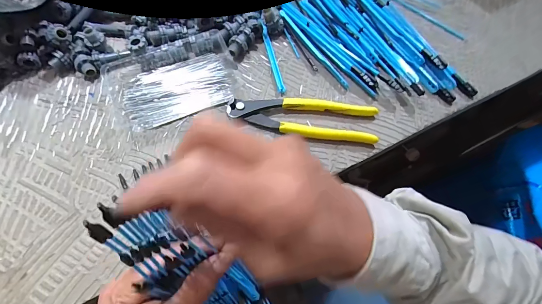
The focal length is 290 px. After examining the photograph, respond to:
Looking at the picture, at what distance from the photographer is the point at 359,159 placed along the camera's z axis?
1.029 ft

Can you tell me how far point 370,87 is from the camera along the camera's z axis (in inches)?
13.47

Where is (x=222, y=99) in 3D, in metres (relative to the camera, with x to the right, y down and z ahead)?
(-0.058, -0.064, 0.354)

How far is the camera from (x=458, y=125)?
33.32 inches

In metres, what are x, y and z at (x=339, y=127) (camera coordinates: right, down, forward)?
(0.078, -0.028, 0.334)

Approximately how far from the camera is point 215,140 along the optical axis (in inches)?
5.18

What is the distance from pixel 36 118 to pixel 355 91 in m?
0.380

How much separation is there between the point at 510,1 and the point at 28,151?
626mm

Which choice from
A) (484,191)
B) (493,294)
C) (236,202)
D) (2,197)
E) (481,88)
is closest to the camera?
(236,202)

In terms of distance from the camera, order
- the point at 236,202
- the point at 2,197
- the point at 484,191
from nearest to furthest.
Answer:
the point at 236,202 → the point at 2,197 → the point at 484,191

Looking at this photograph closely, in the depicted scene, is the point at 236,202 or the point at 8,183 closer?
the point at 236,202

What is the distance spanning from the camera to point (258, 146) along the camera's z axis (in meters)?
0.139

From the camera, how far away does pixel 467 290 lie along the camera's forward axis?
0.607 feet

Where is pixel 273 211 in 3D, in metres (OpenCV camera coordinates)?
(0.001, 0.025, 0.122)

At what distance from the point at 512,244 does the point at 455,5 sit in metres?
0.327

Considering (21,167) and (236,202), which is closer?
(236,202)

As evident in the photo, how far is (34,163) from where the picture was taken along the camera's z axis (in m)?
0.322

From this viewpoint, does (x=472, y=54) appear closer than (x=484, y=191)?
Yes

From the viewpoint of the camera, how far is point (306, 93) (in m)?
0.353

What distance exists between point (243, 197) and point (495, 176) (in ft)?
2.299

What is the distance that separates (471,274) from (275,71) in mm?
278

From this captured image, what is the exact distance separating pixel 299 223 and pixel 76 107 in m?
0.346

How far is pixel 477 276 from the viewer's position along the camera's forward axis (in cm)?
19.1
